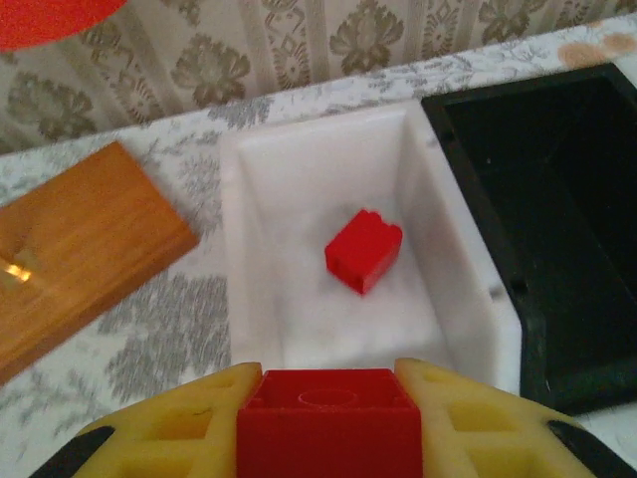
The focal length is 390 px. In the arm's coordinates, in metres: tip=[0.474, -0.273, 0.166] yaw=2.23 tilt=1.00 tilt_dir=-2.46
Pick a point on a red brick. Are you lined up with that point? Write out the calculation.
Red brick: at (328, 430)
Spot straight below the gripper: (329, 381)
Error right in the picture ≈ 0.001 m
Error up in the picture ≈ -0.013 m
Picture right, in the arm's axes = (cos(yaw), sin(yaw)) = (cos(2.23), sin(2.23)) = (-0.612, 0.790)
Picture up, in the arm's axes = (-sin(yaw), cos(yaw)) = (-0.790, -0.612)
Move = error right × picture right + error up × picture up = 0.001 × (-0.612, 0.790) + (-0.013) × (-0.790, -0.612) = (0.010, 0.009) m
Goal = tip + move = (0.474, -0.273) + (0.010, 0.009) = (0.484, -0.264) m
Distance to move = √(0.010² + 0.009²) = 0.013 m
Lined up (within 0.02 m)? 0.013 < 0.02, so yes
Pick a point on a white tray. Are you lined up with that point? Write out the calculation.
White tray: at (249, 249)
Spot straight below the gripper: (329, 381)
Error right in the picture ≈ -0.042 m
Error up in the picture ≈ 0.079 m
Picture right, in the arm's axes = (cos(yaw), sin(yaw)) = (cos(2.23), sin(2.23)) = (-0.612, 0.790)
Picture up, in the arm's axes = (-sin(yaw), cos(yaw)) = (-0.790, -0.612)
Move = error right × picture right + error up × picture up = -0.042 × (-0.612, 0.790) + 0.079 × (-0.790, -0.612) = (-0.037, -0.082) m
Goal = tip + move = (0.474, -0.273) + (-0.037, -0.082) = (0.437, -0.355) m
Distance to move = √((-0.037)² + (-0.082)²) = 0.090 m
Lined up (within 0.02 m)? 0.090 ≥ 0.02, so no
